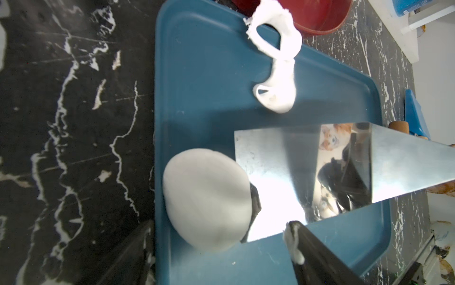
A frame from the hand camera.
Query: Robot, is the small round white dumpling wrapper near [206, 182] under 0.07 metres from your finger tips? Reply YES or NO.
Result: YES
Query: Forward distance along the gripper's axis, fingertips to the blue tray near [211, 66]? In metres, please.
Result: Looks like 0.082 metres.
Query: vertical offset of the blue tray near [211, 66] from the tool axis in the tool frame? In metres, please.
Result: Move 0.078 metres up.
